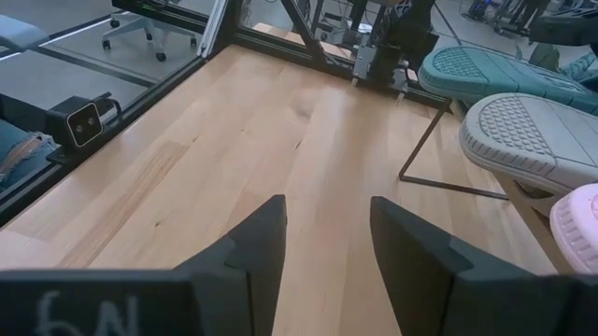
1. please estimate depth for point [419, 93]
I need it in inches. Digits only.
26.3
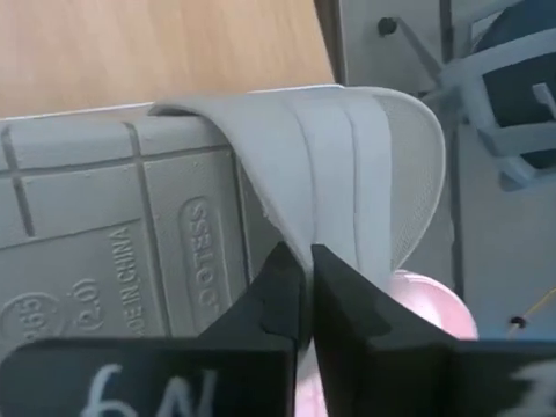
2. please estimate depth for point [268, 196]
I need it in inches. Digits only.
3.9
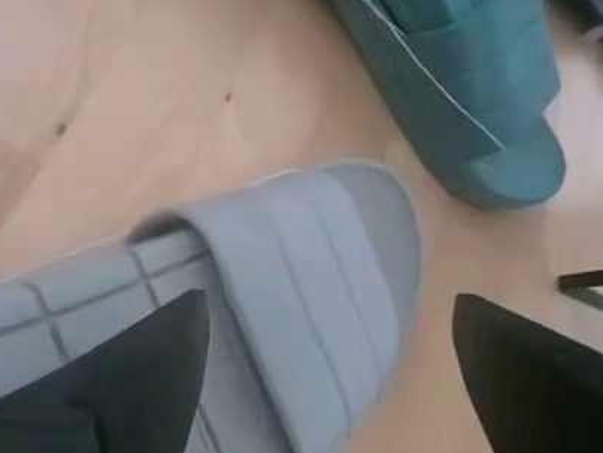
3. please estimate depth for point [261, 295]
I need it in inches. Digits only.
5.8
